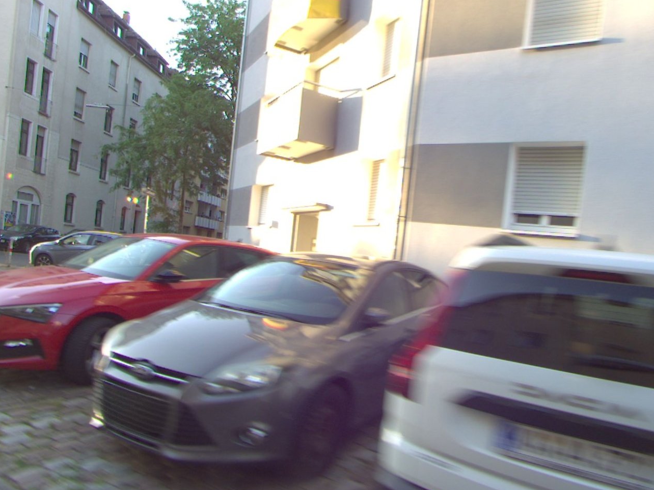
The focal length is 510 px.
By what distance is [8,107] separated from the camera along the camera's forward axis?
30.1m

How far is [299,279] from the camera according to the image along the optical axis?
175 inches

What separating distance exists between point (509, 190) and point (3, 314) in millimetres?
6924

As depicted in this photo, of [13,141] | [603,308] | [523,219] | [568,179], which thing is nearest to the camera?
[603,308]

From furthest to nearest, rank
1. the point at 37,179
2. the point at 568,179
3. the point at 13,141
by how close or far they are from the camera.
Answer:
the point at 37,179, the point at 13,141, the point at 568,179

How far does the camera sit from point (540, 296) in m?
1.95

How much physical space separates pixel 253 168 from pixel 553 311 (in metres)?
16.0

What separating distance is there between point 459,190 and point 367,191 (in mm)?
2794

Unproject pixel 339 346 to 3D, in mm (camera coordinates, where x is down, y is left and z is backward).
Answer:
(698, -94, -3622)

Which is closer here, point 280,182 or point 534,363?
point 534,363

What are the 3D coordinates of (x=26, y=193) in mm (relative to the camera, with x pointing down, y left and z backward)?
(-3018, 18290, -32308)

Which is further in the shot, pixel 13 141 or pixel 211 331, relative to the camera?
pixel 13 141

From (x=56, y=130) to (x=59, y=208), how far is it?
4.85 m

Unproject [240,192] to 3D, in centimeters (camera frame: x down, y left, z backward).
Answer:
(-178, 306, -1848)

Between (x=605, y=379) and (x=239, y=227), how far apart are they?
15869 mm

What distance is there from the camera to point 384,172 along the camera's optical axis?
9781mm

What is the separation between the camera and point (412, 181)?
892 cm

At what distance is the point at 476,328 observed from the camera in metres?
2.11

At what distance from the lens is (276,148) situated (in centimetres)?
1240

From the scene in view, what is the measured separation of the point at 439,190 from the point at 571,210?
2069mm

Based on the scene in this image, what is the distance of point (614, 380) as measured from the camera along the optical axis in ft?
10.5

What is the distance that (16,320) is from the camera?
4.55 metres

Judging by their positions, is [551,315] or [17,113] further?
[17,113]
